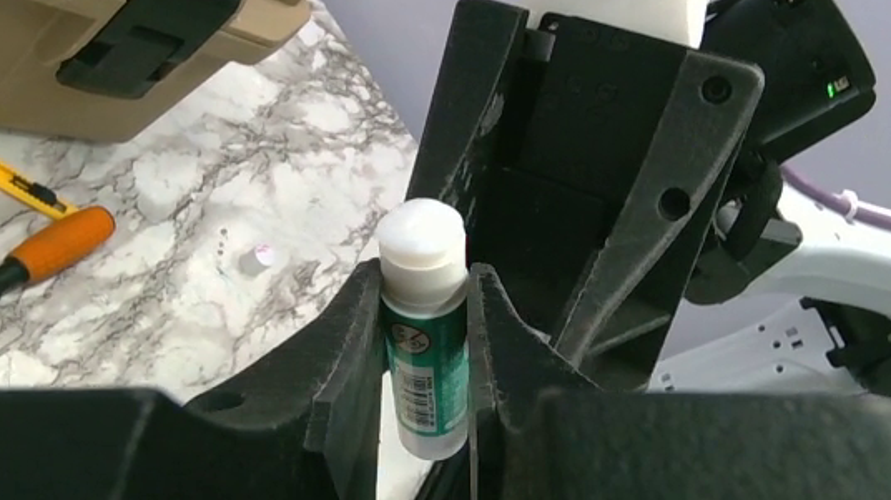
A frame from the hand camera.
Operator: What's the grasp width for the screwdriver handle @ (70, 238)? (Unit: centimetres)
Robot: 2.8
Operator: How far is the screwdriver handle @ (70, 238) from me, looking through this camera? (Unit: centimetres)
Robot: 39.2
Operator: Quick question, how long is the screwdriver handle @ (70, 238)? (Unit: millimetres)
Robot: 60
